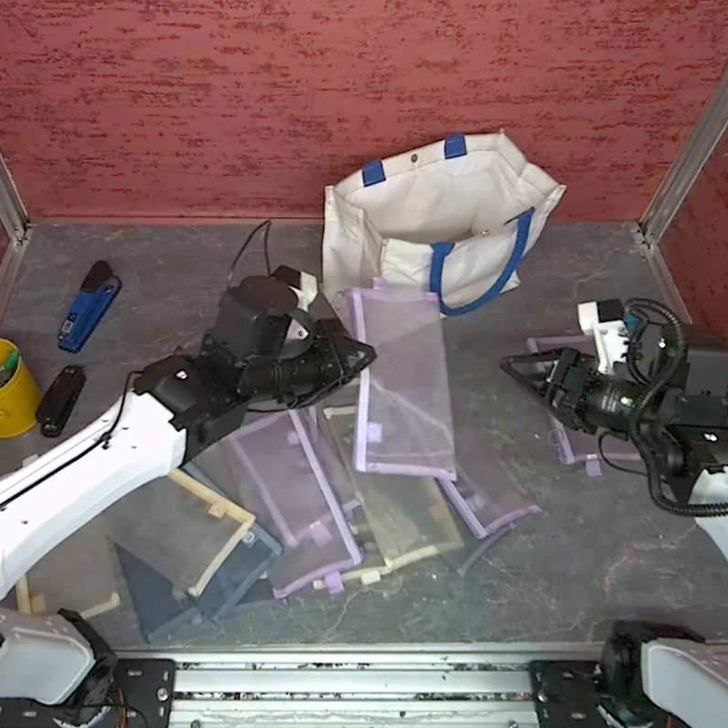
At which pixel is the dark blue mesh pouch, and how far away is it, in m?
(164, 609), 0.810 m
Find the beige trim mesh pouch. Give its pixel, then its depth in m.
(201, 530), 0.848 m
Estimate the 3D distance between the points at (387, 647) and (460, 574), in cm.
12.3
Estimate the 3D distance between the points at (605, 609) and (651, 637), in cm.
17.5
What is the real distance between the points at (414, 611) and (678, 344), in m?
0.452
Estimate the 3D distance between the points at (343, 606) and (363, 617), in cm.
2.6
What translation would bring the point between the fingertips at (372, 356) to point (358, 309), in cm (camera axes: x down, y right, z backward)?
-5.3, -1.4, -2.2
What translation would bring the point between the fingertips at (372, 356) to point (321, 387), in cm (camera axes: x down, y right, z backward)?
2.3, -6.0, 8.0
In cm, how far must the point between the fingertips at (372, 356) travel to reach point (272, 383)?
16.3
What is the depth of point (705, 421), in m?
0.630
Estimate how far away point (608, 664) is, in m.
0.687
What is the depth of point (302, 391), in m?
0.677
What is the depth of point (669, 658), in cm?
62.1
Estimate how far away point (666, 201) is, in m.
1.196
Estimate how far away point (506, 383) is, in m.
1.029
